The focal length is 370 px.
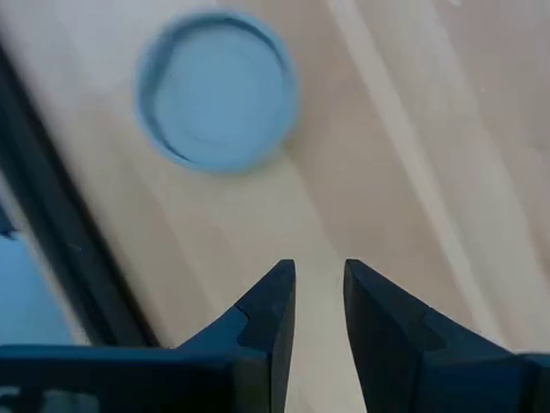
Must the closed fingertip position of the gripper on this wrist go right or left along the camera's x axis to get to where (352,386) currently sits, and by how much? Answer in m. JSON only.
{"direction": "right", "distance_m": 0.027}

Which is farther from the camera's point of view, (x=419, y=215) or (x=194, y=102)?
(x=419, y=215)

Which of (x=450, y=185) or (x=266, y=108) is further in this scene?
(x=450, y=185)

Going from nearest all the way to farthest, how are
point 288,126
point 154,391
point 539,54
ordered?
point 154,391
point 288,126
point 539,54

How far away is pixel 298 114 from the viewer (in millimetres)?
179

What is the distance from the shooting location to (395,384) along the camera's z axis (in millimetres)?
67

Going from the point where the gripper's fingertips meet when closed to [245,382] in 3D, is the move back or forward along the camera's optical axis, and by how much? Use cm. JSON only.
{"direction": "back", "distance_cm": 7.2}

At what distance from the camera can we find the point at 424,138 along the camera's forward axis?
0.582 feet

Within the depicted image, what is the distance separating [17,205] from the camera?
0.171 m

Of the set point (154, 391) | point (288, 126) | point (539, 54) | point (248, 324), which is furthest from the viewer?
point (539, 54)

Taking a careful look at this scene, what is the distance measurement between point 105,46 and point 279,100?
0.094m

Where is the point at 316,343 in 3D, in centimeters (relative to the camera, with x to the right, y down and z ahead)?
(2.1, 6.9, 18.5)

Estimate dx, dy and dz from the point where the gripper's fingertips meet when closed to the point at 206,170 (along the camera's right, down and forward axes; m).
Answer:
(-0.040, -0.035, 0.043)

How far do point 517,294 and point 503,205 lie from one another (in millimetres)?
45

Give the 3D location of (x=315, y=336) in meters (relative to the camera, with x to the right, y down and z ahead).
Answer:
(0.020, 0.065, 0.185)

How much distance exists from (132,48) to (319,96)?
93mm

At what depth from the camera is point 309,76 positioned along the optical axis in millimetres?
178

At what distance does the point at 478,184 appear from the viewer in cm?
17.8

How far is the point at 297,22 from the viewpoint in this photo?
0.176m

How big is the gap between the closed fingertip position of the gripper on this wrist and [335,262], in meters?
0.076

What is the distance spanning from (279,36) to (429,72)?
74mm

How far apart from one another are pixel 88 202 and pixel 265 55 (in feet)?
0.365

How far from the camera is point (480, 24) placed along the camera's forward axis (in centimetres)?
17.3

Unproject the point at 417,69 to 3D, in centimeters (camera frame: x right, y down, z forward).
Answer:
(6.8, -6.5, 17.6)

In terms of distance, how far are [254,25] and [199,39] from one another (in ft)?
0.076

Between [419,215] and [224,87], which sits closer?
[224,87]

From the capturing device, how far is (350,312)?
0.094m
